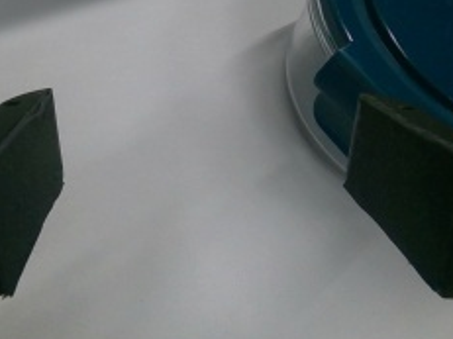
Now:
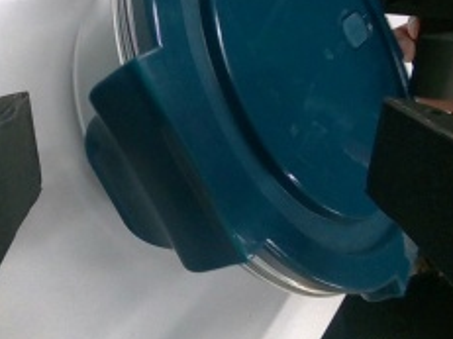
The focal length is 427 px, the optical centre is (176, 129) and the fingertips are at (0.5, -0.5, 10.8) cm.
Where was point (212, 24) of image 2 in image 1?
[383, 28]
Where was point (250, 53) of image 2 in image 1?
[417, 40]
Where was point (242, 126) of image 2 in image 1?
[425, 84]
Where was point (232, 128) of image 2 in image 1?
[417, 86]
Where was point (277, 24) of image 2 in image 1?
[437, 16]
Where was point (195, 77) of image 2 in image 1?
[380, 58]
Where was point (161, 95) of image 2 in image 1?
[361, 67]
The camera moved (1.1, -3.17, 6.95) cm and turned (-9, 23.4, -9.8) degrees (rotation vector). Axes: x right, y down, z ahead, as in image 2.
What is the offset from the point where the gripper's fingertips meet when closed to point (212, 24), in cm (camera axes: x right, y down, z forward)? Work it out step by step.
In image 1: (383, 28)
Lens distortion: small
Corrected for the turn = (383, 28) rotated by (9, -23.4, 9.8) degrees = (217, -10)
Disparity in y = -10 - 24 = -34 px
Pixels from centre = -10 - 129 = -139 px
Depth = (focal length × move down - pixels from centre × move ahead) / disparity = (427 × (-3.17) - (-139) × 6.95) / (-34) = (-1353.59 - (-966.05)) / (-34) = -387.54 / (-34) = 11.4 cm
Right of the camera = (x - centre x) × depth / focal length = (212 - 176) × 11.4 / 427 = 1.0 cm
Down from the camera = (y - centre y) × depth / focal length = (24 - 129) × 11.4 / 427 = -2.8 cm
Offset = (right, down, depth) - fingertips = (1.0, -2.8, 11.4) - (0.5, -0.5, 10.8) = (0.5, -2.3, 0.6) cm
Between the fingers? no
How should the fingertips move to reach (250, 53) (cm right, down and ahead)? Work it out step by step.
In image 1: (417, 40)
Lens distortion: small
Corrected for the turn = (417, 40) rotated by (9, -23.4, 9.8) degrees = (242, 9)
Disparity in y = 9 - 53 = -44 px
Pixels from centre = 9 - 129 = -120 px
Depth = (focal length × move down - pixels from centre × move ahead) / disparity = (427 × (-3.17) - (-120) × 6.95) / (-44) = (-1353.59 - (-834)) / (-44) = -519.59 / (-44) = 11.8 cm
Right of the camera = (x - centre x) × depth / focal length = (250 - 176) × 11.8 / 427 = 2.0 cm
Down from the camera = (y - centre y) × depth / focal length = (53 - 129) × 11.8 / 427 = -2.1 cm
Offset = (right, down, depth) - fingertips = (2.0, -2.1, 11.8) - (0.5, -0.5, 10.8) = (1.5, -1.6, 1.0) cm
Between the fingers? maybe
